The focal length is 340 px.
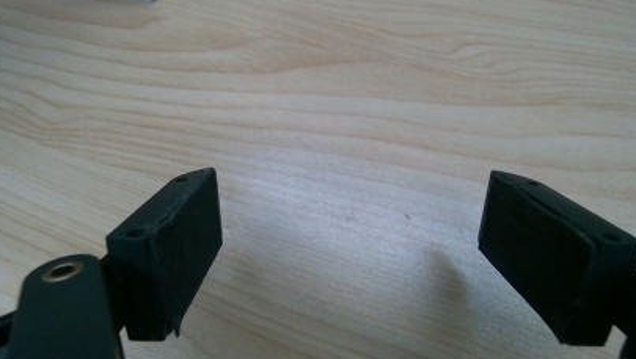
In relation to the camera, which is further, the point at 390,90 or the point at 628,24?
the point at 628,24

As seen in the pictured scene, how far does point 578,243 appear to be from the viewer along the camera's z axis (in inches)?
2.49

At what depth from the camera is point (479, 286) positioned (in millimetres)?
107

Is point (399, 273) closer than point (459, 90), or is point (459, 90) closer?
point (399, 273)

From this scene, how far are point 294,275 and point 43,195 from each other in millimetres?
97

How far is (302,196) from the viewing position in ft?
0.404

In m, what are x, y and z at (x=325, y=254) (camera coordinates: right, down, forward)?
(0.003, 0.025, 0.113)

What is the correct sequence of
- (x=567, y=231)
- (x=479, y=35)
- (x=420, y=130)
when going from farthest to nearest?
(x=479, y=35) → (x=420, y=130) → (x=567, y=231)

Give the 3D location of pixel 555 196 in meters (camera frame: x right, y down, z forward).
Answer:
(0.053, 0.004, 0.076)

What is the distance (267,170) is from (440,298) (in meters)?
0.074

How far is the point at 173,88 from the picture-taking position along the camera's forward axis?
0.149m

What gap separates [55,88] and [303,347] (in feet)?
0.498

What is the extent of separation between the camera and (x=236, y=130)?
5.42 inches

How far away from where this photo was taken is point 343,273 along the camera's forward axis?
4.31 inches

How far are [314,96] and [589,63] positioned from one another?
0.128 meters

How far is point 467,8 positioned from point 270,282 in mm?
167

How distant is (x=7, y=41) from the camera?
166mm

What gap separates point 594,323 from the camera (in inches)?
2.58

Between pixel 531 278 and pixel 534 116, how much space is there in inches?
3.57

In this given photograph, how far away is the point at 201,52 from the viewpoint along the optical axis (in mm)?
160

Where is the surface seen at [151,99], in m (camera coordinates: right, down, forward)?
(-0.071, -0.034, 0.146)

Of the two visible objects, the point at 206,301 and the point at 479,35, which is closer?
the point at 206,301

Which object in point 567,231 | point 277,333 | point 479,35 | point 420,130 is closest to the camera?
point 567,231
